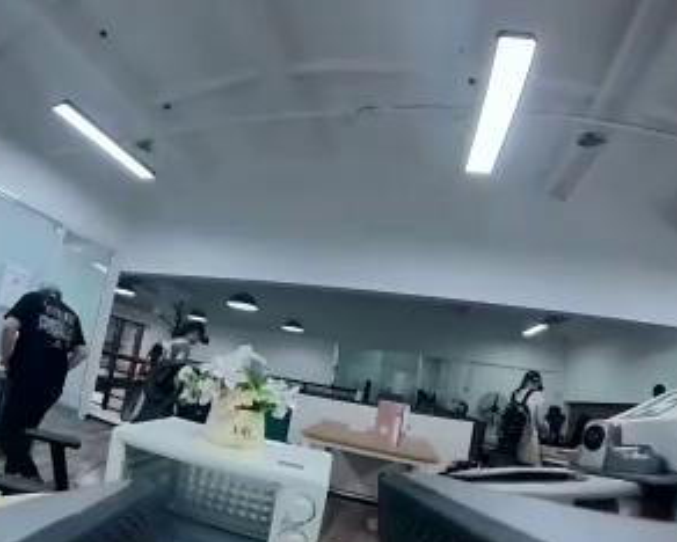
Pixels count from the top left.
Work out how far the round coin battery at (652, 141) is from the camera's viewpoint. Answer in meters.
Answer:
Not found
What is the depth value of the oven at (216, 519)? Answer in meters.
Answer:
Around 0.70 meters
Say the depth of the point at (328, 272). Answer in meters.
Answer:
Around 3.88 meters
Could you check if the point at (270, 501) is closer to the camera than 0.3 meters? Return a boolean.
Answer:
False
